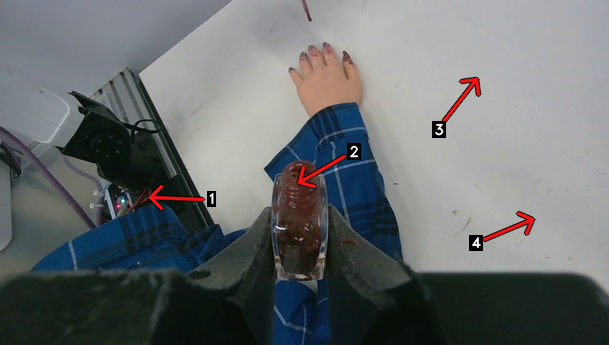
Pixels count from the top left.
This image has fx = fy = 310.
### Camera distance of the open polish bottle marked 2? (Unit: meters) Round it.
Roughly 0.12 m.

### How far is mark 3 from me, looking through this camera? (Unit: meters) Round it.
Roughly 0.38 m.

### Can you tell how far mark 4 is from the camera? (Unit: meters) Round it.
Roughly 0.30 m.

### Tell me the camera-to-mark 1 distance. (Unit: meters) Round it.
Roughly 0.46 m.

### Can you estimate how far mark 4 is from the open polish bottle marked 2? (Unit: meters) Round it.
Roughly 0.29 m.

